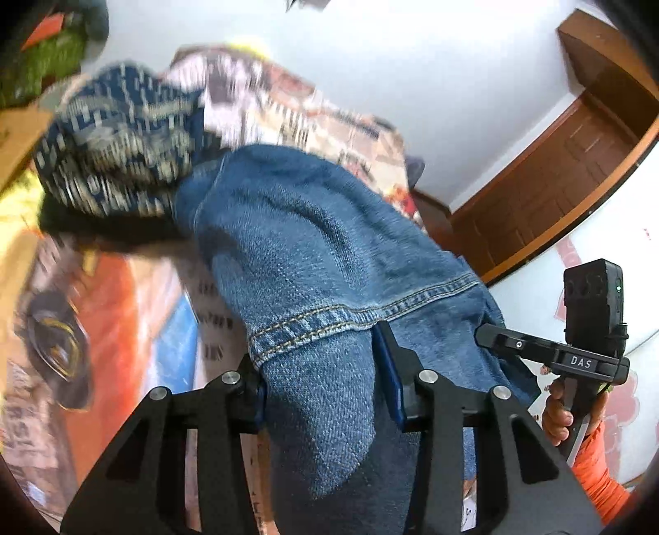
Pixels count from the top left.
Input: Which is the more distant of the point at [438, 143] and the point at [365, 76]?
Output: As for the point at [438, 143] and the point at [365, 76], the farther away is the point at [438, 143].
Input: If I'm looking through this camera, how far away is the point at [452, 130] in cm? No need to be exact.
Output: Relative to the camera, the point at [452, 130] sits at a depth of 148 centimetres.
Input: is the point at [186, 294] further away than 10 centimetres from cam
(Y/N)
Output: Y
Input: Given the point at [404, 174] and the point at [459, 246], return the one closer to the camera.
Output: Of the point at [404, 174] and the point at [459, 246], nearest the camera position is the point at [404, 174].
